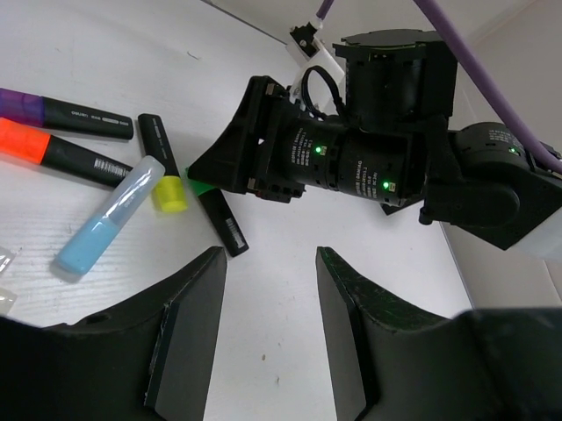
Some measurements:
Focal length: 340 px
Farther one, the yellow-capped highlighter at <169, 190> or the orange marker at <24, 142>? the yellow-capped highlighter
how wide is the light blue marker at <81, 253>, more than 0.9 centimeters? yep
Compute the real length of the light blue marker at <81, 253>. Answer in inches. 4.6 inches
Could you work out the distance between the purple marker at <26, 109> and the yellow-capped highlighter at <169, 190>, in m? 0.123 meters
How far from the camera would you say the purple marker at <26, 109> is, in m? 0.262 meters
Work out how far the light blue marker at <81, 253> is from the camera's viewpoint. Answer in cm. 24.8 centimeters
